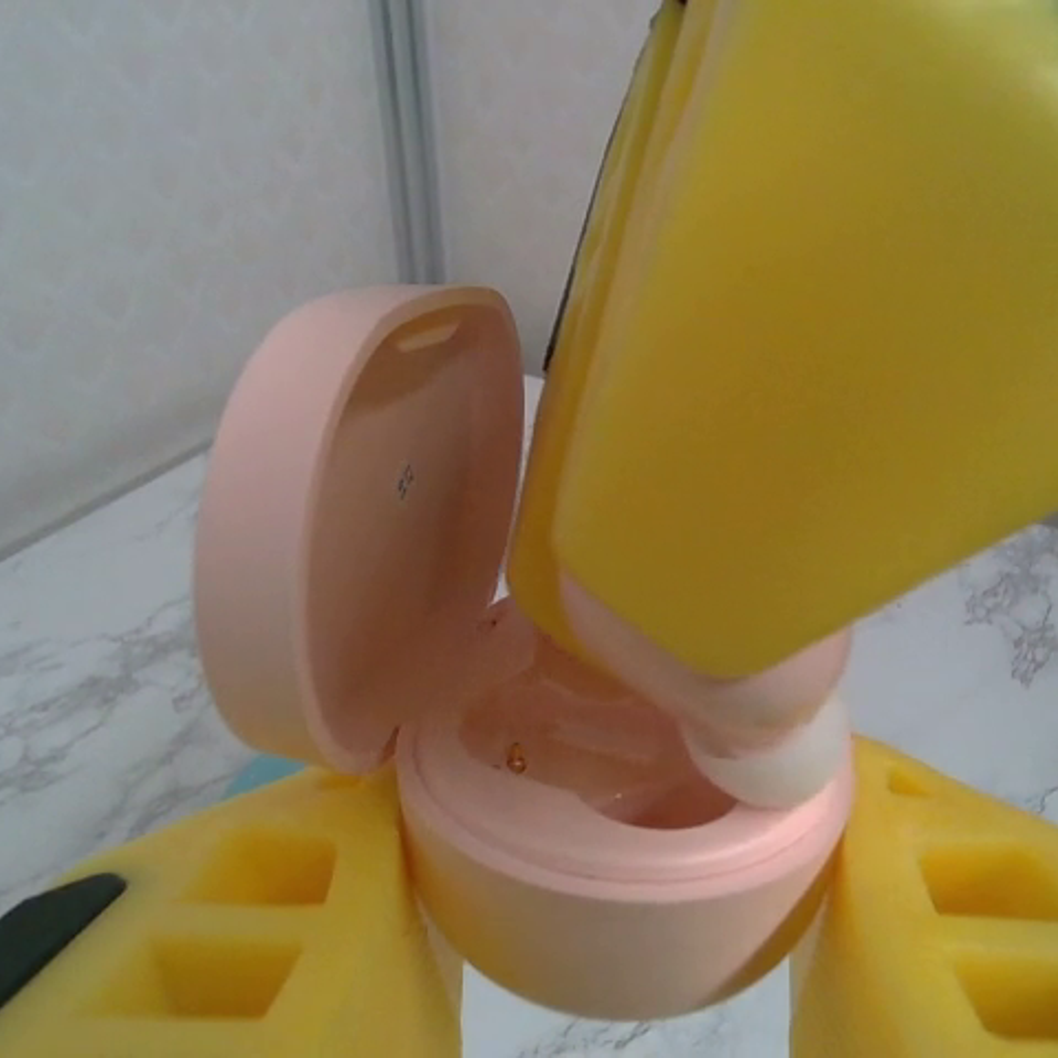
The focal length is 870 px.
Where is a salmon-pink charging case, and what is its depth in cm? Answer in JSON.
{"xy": [585, 865], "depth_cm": 6.1}
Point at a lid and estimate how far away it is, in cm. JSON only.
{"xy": [364, 461], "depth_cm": 7.6}
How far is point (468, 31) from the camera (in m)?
0.75
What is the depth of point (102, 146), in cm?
57.0
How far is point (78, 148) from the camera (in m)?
0.56
